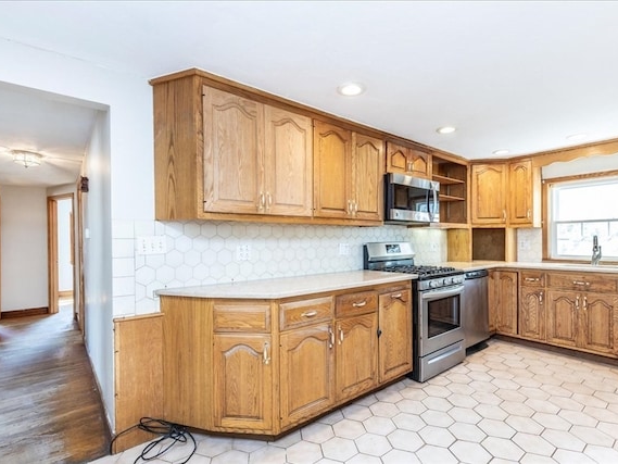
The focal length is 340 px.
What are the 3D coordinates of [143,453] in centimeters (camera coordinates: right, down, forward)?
(-91, 123, 193)

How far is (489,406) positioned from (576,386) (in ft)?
2.97

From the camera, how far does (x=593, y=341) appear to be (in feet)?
10.3

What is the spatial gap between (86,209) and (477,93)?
3.55 meters

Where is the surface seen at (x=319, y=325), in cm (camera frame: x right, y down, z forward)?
(7, 59, 218)

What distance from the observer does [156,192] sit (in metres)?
2.13

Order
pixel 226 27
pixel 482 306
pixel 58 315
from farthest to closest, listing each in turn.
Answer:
1. pixel 58 315
2. pixel 482 306
3. pixel 226 27

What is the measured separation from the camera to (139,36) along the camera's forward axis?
1.65m

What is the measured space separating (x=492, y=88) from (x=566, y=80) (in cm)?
41

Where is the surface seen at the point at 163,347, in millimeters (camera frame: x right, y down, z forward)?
(-889, 705, 2122)

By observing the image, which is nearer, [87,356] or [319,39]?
[319,39]

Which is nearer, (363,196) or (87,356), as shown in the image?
(363,196)

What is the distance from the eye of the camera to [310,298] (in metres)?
2.14

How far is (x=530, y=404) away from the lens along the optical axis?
7.81 ft

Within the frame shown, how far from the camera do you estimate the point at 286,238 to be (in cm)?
280

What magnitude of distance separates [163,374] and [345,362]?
1159mm

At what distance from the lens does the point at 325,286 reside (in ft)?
7.33

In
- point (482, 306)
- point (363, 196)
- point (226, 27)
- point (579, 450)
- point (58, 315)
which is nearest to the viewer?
point (226, 27)

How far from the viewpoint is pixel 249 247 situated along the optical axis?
2.57 metres

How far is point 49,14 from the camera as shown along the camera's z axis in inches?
59.0

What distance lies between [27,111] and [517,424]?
3.95m

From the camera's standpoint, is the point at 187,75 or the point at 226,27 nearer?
the point at 226,27

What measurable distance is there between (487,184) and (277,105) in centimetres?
296
